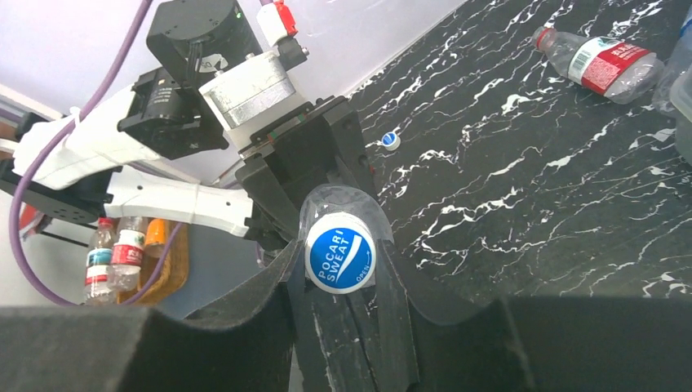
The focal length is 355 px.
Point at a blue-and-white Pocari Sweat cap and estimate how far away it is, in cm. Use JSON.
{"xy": [339, 259], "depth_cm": 13.9}
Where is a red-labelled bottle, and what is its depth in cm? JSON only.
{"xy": [604, 63], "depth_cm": 44.0}
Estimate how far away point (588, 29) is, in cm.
52.2
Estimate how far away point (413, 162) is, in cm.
60.3
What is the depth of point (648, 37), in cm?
47.2
